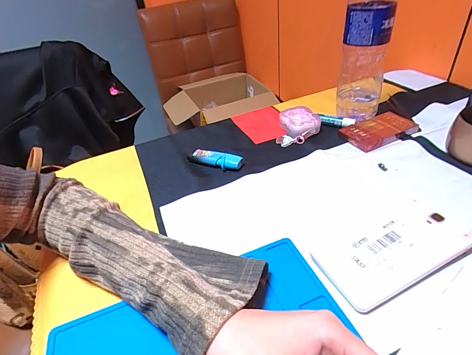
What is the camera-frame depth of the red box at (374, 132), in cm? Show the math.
Edges: (349, 143), (412, 120)
Real size parallel to the image plane ≈ 9.9 cm
Apparent size = √((412 − 349)² + (143 − 120)²) = 67 px
Focal length ≈ 300 px
Distance from the camera = focal length × real size / apparent size = 300 × 9.9 / 67 = 44.3 cm
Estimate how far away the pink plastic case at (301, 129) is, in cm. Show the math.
Edges: (279, 120), (321, 121)
Real size parallel to the image plane ≈ 6.6 cm
Apparent size = √((321 − 279)² + (121 − 120)²) = 42 px
Distance from the camera = focal length × real size / apparent size = 300 × 6.6 / 42 = 47.1 cm
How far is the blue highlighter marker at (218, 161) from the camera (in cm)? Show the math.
Edges: (188, 154), (242, 164)
Real size parallel to the image plane ≈ 7.9 cm
Apparent size = √((242 − 188)² + (164 − 154)²) = 55 px
Distance from the camera = focal length × real size / apparent size = 300 × 7.9 / 55 = 43.1 cm
